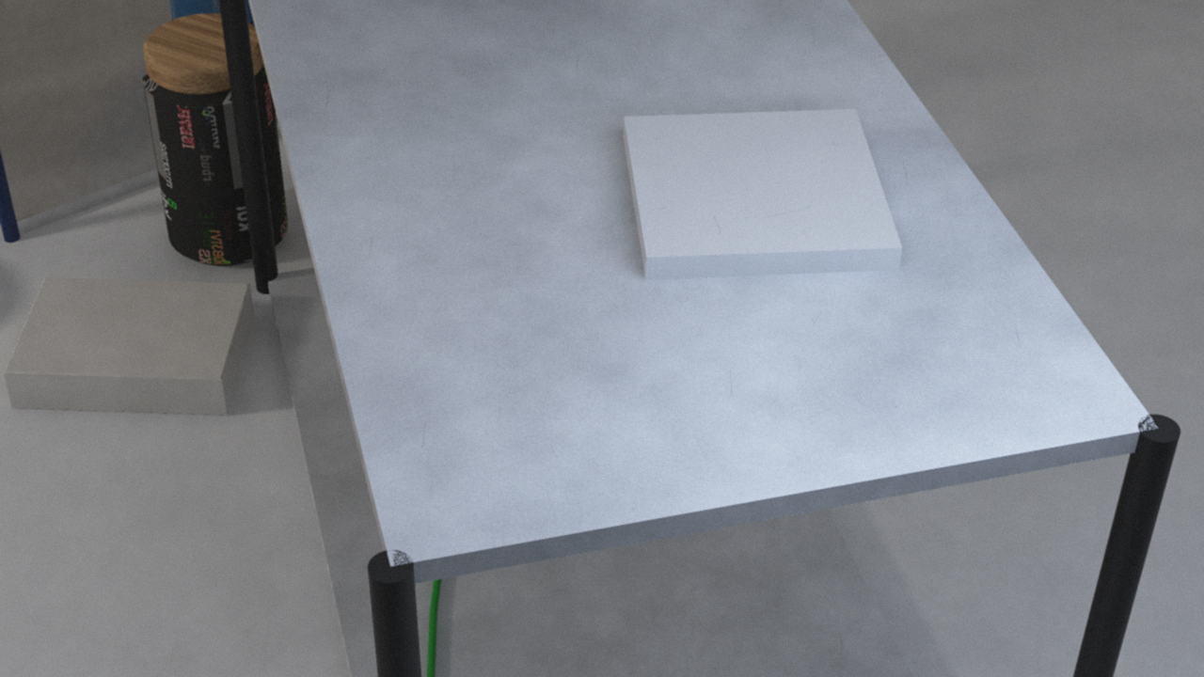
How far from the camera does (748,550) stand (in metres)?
0.899

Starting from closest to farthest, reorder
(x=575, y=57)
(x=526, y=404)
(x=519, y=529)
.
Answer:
1. (x=519, y=529)
2. (x=526, y=404)
3. (x=575, y=57)

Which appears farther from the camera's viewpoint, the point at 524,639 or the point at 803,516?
the point at 803,516

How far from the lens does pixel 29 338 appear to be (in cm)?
98.7

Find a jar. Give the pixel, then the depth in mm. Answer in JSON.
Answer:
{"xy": [206, 140], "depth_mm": 1018}

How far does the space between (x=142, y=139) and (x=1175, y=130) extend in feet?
2.107

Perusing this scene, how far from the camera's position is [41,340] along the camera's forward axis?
3.236 feet

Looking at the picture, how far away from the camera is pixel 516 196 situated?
2.226 feet

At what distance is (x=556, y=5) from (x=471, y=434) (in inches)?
10.39

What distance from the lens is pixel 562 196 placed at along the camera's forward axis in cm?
67.9

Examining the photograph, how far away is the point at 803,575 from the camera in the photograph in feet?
2.908

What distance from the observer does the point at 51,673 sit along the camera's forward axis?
2.778ft

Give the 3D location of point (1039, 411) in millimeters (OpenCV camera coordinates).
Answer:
(136, 23, 593)

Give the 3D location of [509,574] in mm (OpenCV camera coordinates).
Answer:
(-43, 109, 885)

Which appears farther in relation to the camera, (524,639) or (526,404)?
(524,639)

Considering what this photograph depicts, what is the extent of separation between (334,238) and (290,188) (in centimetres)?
49.3

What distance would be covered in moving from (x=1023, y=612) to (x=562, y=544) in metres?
0.396

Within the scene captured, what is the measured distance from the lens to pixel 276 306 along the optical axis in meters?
1.037
